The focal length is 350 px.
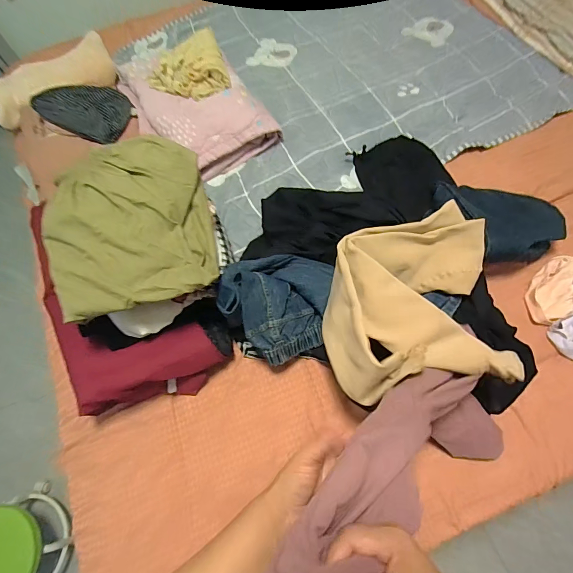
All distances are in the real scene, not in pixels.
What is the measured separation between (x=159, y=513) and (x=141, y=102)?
1.020 metres

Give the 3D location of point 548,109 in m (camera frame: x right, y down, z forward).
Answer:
(0.755, -0.510, 1.009)

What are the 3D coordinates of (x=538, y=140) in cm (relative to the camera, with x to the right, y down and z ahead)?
(71.1, -41.1, 98.9)

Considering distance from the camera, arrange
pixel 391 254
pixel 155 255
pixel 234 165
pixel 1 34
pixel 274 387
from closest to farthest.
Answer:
pixel 155 255 → pixel 391 254 → pixel 274 387 → pixel 234 165 → pixel 1 34

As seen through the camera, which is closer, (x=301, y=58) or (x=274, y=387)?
(x=274, y=387)

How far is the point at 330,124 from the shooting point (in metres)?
1.056

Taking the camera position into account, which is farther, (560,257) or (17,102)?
(17,102)

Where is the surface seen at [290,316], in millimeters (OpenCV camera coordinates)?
(7, 62, 723)

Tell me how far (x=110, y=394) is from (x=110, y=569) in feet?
1.069

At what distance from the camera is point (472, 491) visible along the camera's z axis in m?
0.662

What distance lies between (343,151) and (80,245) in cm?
73.9

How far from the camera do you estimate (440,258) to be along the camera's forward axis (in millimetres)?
683

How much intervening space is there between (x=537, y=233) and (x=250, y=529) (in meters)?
0.799

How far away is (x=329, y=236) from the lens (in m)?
0.792

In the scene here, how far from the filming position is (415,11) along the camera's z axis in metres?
1.269

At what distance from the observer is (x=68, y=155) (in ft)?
2.909

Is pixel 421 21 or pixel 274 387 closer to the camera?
pixel 274 387

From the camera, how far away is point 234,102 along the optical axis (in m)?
0.964

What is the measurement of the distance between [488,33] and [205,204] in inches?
48.19

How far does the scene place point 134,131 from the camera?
948 mm

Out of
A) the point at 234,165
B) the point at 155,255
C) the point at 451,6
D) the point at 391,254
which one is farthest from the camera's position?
the point at 451,6

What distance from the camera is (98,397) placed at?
2.255 feet

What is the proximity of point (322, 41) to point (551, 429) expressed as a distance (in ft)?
4.341
